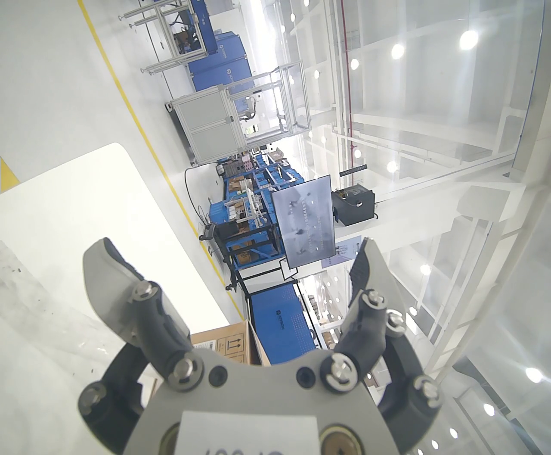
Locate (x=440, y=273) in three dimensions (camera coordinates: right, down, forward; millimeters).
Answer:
(3522, 847, 3946)

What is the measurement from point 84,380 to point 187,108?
3501mm

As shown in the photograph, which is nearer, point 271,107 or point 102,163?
point 102,163

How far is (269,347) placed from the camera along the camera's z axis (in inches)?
131.07

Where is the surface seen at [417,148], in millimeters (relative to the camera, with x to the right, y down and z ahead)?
(2837, -1521, 3655)

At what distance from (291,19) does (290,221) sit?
4.799m

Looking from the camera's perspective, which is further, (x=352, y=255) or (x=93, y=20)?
(x=352, y=255)

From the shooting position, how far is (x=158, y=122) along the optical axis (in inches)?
97.08

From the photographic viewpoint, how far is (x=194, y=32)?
2.635 metres

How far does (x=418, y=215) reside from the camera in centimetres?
362.4

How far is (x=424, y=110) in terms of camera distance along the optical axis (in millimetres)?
3338

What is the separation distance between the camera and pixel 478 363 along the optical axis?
3341mm

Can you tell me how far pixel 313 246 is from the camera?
3.234 meters

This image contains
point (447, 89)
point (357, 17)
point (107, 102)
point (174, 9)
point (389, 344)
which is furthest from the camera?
point (357, 17)

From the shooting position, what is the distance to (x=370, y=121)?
169.31 inches

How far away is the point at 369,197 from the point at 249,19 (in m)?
4.567

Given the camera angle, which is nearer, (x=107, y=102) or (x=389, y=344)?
(x=389, y=344)

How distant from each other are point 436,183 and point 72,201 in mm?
4632

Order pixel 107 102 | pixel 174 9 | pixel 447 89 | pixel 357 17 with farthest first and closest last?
pixel 357 17 → pixel 447 89 → pixel 174 9 → pixel 107 102

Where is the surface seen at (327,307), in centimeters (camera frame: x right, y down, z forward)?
(165.1, 195.5, 525.5)

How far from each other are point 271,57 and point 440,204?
185.42 inches

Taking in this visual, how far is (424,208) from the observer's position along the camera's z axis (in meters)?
3.509

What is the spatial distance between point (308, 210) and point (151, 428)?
2.883 meters
